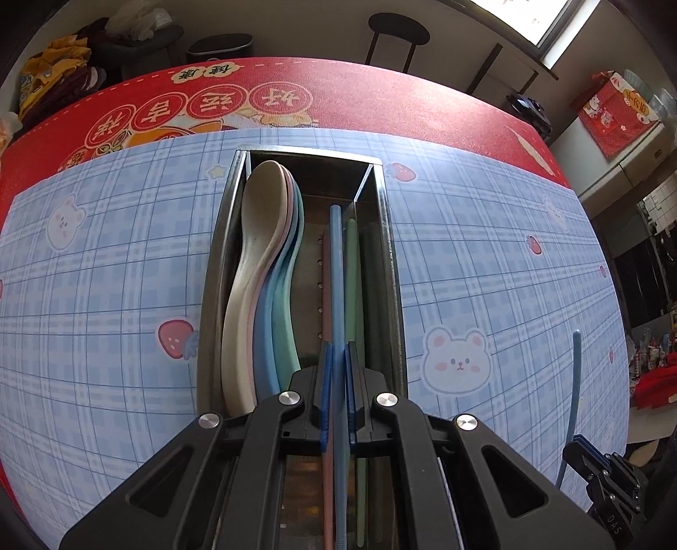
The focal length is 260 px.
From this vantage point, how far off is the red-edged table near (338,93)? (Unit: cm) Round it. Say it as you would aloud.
twenty-six centimetres

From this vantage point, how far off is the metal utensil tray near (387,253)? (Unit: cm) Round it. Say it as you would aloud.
fourteen centimetres

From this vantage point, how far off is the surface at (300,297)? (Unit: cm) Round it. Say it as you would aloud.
sixteen centimetres

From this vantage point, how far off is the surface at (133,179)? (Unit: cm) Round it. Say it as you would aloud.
sixteen centimetres

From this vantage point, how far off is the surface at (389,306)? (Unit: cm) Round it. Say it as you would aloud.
thirteen centimetres

